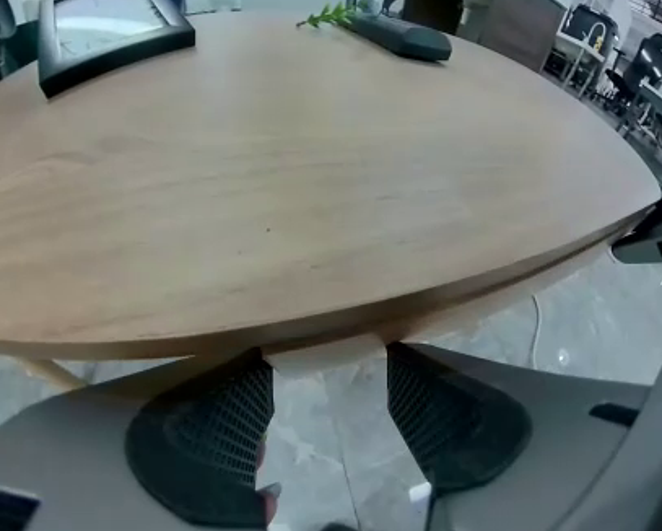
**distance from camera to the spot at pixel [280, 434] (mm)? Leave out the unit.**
390

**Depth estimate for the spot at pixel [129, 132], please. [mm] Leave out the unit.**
63

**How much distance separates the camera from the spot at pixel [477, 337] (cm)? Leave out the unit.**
51.5

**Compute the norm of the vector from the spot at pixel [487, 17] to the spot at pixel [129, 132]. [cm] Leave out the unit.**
125.9

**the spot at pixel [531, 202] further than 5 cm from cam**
yes

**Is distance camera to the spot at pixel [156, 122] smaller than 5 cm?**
no

